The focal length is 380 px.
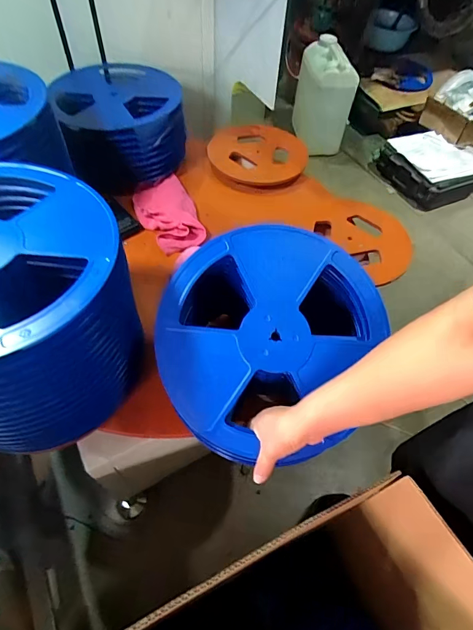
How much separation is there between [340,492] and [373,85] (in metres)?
1.826

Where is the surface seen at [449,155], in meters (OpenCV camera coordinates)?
(0.905, -0.678, 1.617)

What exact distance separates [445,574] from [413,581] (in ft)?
0.256

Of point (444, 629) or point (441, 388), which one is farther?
point (444, 629)

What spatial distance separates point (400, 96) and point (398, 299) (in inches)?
40.55

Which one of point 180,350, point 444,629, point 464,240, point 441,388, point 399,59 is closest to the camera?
point 441,388

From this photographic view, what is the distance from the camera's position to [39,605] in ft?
2.624

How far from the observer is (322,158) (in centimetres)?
183.9

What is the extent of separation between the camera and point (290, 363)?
0.523 m

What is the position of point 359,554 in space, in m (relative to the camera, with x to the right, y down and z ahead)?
(0.216, 0.419, 0.665)

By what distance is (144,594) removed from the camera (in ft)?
2.777

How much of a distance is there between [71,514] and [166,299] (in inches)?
29.54

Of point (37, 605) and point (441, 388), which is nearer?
point (441, 388)

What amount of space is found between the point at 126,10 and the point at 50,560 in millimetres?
1535

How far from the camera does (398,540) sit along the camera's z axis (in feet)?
2.072

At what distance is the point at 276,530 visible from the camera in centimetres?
97.2

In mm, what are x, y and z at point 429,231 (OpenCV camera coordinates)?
(810, -353, 1600)

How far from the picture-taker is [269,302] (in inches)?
21.04

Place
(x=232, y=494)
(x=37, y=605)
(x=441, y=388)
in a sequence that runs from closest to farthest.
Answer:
1. (x=441, y=388)
2. (x=37, y=605)
3. (x=232, y=494)

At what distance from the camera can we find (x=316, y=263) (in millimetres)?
557

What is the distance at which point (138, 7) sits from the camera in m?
1.144

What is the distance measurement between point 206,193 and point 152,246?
22.4cm
